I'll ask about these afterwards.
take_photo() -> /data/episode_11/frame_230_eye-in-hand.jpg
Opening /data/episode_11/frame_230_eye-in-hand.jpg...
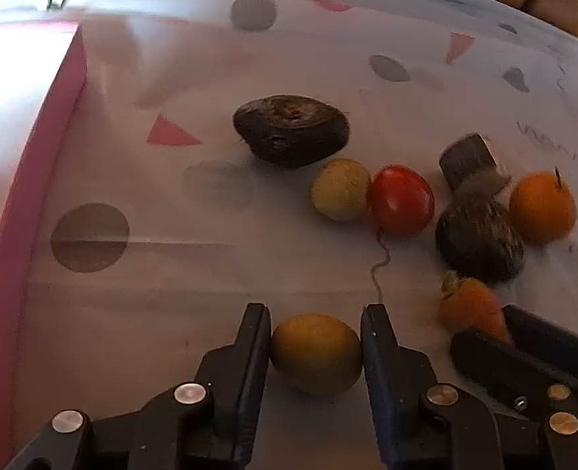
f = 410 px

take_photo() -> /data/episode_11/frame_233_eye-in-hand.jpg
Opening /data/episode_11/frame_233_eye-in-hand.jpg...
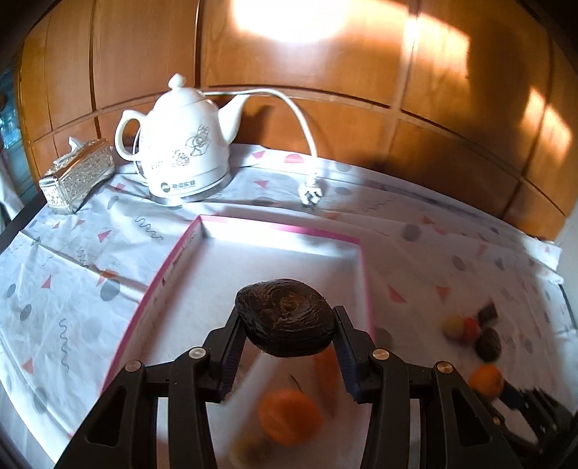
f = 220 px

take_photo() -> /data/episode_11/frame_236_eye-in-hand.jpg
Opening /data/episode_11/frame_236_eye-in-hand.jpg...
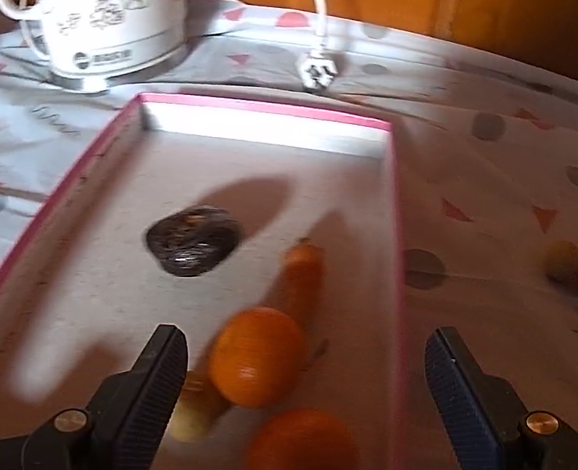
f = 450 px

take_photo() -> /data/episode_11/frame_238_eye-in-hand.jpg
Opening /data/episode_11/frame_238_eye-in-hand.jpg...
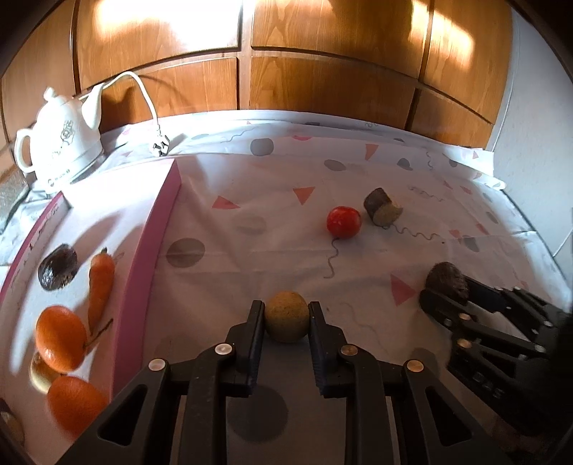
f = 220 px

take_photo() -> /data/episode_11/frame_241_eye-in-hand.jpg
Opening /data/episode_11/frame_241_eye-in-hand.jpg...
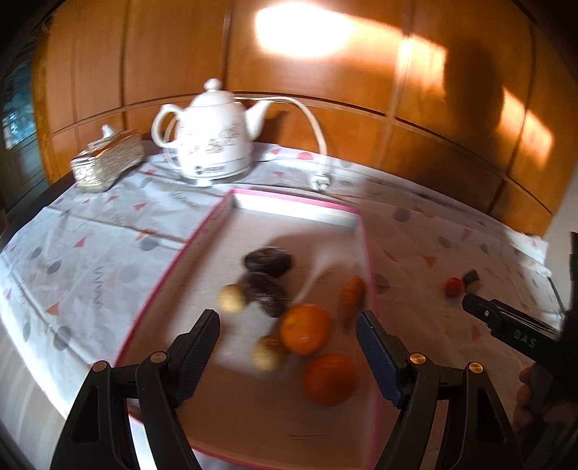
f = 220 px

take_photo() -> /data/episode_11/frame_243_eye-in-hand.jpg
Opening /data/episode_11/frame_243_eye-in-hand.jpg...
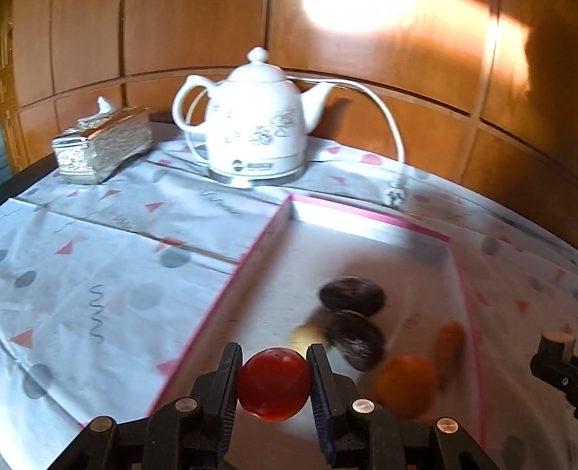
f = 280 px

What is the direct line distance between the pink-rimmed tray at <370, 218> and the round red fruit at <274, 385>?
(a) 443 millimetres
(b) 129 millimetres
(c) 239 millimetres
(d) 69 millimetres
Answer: c
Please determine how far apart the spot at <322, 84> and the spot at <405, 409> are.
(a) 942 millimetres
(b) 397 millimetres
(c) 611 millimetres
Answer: b
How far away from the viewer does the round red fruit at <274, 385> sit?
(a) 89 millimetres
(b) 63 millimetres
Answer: a
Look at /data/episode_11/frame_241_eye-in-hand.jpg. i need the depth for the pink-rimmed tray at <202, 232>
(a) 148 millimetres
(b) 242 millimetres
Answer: b
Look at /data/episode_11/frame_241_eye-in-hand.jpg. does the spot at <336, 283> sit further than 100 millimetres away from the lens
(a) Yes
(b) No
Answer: a
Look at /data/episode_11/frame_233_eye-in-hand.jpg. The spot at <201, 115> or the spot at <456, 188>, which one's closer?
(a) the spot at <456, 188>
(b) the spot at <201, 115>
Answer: b
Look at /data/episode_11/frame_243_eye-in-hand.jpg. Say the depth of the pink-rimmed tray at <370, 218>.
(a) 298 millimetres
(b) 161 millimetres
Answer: a
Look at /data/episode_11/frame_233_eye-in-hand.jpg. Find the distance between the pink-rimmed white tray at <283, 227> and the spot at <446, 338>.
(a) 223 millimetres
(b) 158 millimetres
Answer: a
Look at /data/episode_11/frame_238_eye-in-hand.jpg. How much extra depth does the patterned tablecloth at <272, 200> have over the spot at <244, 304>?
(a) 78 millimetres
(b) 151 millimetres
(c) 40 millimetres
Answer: a
